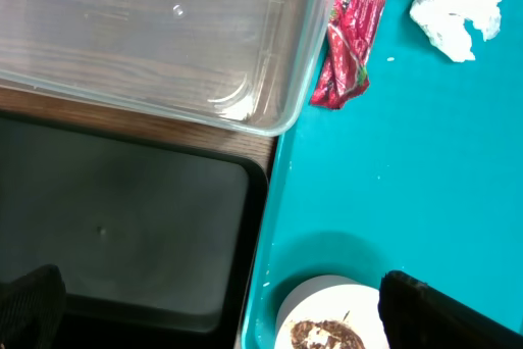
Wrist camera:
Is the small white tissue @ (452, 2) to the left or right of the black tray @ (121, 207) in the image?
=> right
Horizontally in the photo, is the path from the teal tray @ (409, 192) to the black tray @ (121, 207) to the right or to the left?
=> left
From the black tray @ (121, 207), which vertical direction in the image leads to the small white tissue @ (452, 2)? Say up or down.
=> up
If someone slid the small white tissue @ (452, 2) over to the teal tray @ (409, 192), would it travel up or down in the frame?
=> down
